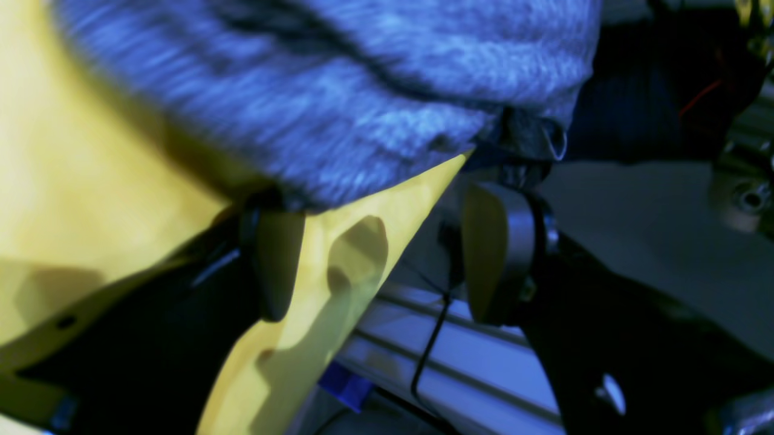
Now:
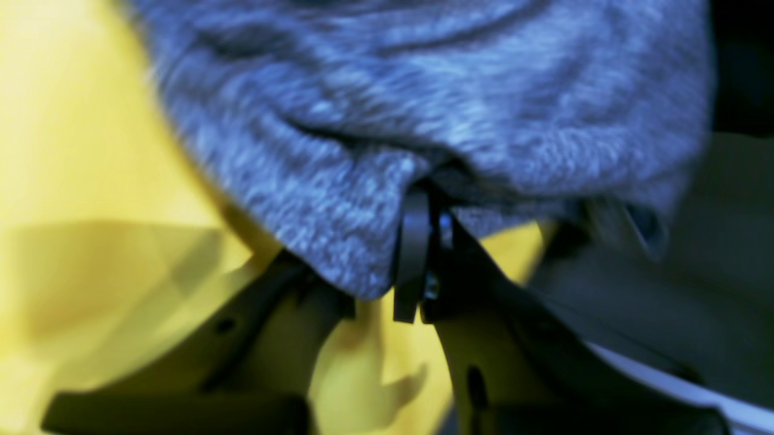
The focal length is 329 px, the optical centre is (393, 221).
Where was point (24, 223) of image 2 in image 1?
out of view
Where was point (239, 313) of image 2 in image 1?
on the gripper
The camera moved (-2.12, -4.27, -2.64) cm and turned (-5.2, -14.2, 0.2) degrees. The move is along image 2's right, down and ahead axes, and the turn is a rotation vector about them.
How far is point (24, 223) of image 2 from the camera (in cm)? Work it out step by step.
In image 1: out of view, so can't triangulate
Estimated depth ≈ 6.7 cm
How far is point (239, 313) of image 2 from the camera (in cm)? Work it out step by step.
In image 1: it moves with the camera, so can't triangulate
Estimated depth ≈ 6.4 cm
